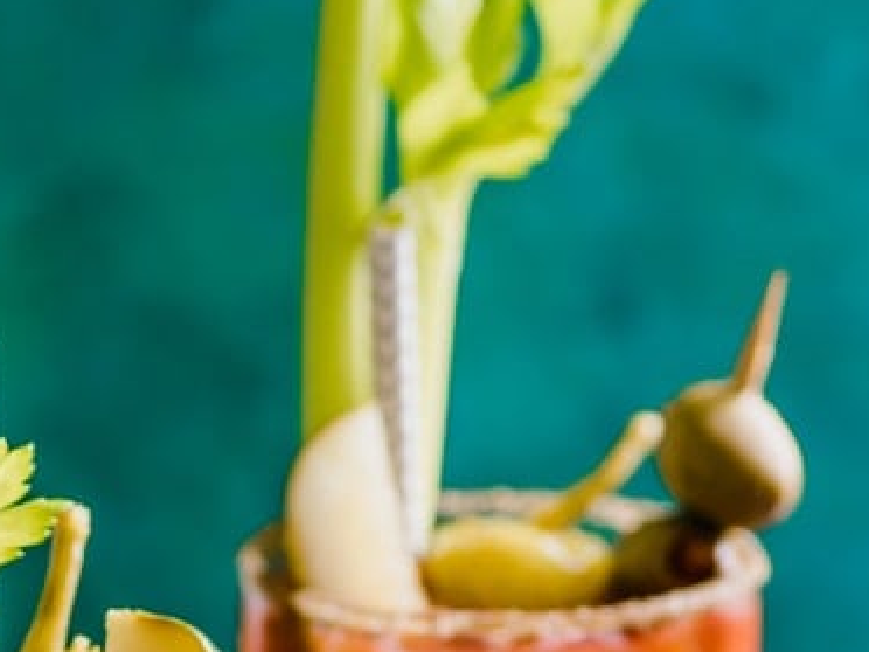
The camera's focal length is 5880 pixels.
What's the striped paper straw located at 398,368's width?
0.6 cm.

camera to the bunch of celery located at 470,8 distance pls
80.4 cm.

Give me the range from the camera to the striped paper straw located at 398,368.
79.5 cm.

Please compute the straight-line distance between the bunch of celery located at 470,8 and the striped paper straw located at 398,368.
5.2 cm.

